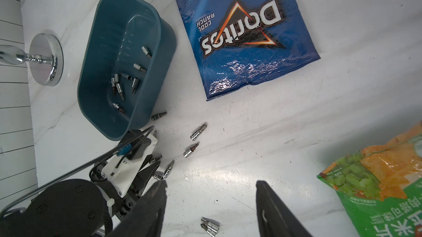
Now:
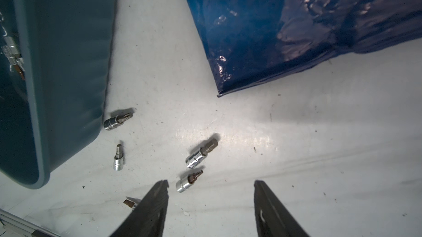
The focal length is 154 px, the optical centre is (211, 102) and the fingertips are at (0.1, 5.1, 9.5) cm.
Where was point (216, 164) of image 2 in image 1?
[205, 140]
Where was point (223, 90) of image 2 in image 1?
[209, 99]
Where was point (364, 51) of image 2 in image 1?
[254, 84]
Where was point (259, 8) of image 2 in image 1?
[219, 69]
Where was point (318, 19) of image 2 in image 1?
[238, 73]
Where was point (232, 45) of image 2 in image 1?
[211, 81]
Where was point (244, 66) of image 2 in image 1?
[216, 89]
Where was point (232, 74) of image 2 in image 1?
[212, 92]
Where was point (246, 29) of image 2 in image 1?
[216, 76]
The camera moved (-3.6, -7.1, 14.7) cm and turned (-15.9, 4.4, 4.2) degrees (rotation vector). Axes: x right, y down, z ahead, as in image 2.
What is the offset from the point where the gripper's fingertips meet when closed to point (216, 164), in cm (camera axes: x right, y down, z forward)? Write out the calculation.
Same point in image 1: (205, 140)
Lens distortion: small
With the camera's turn undone = (205, 140) rotated by (15.9, -4.4, -4.2) degrees = (195, 97)
Shift in y = 97 - 164 = -67 px
Pixels from centre = 97 - 102 = -5 px
Depth = (focal length * move down - pixels from centre * move ahead) / shift = (154 * (-7.1) - (-5) * 14.7) / (-67) = (-1093.4 - (-73.5)) / (-67) = -1019.9 / (-67) = 15.2 cm
Right of the camera ~ 0.5 cm
Down from the camera ~ 5.7 cm
From the fingertips = (right, down, depth) - fingertips = (0.5, 5.7, 15.2) - (0.1, 5.1, 9.5) = (0.4, 0.6, 5.7) cm
Between the fingers? no
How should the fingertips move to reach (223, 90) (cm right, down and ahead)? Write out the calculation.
Same point in image 1: (209, 99)
Lens distortion: small
With the camera's turn undone = (209, 99) rotated by (15.9, -4.4, -4.2) degrees = (195, 55)
Shift in y = 55 - 90 = -35 px
Pixels from centre = 55 - 102 = -47 px
Depth = (focal length * move down - pixels from centre * move ahead) / shift = (154 * (-7.1) - (-47) * 14.7) / (-35) = (-1093.4 - (-690.9)) / (-35) = -402.5 / (-35) = 11.5 cm
Right of the camera = (x - centre x) * depth / focal length = (223 - 211) * 11.5 / 154 = 0.9 cm
Down from the camera = (y - centre y) * depth / focal length = (90 - 102) * 11.5 / 154 = -0.9 cm
From the fingertips = (right, down, depth) - fingertips = (0.9, -0.9, 11.5) - (0.1, 5.1, 9.5) = (0.8, -6.0, 2.0) cm
Between the fingers? no
